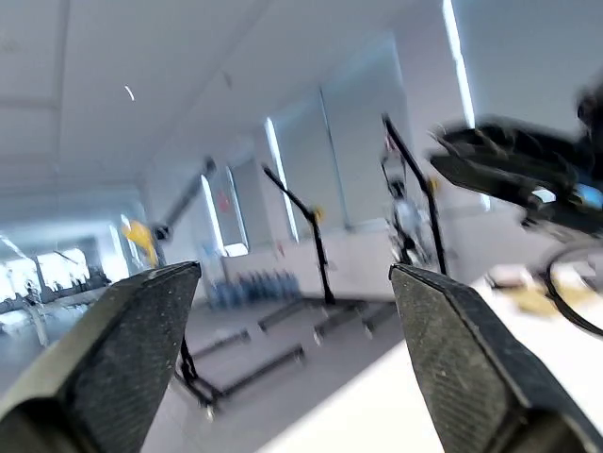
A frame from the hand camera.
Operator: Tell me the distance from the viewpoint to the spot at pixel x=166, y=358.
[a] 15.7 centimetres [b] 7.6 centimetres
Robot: [b] 7.6 centimetres
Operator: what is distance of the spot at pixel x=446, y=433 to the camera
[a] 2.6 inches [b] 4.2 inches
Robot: [a] 2.6 inches
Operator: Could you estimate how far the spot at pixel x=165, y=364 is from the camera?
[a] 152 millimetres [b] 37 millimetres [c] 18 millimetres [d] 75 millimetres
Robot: [d] 75 millimetres
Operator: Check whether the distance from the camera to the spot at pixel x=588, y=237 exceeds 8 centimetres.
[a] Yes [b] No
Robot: [a] Yes
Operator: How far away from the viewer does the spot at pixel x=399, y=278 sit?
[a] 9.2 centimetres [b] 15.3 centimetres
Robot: [a] 9.2 centimetres
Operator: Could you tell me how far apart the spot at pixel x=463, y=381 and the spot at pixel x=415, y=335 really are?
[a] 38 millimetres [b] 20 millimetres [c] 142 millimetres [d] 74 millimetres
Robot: [b] 20 millimetres
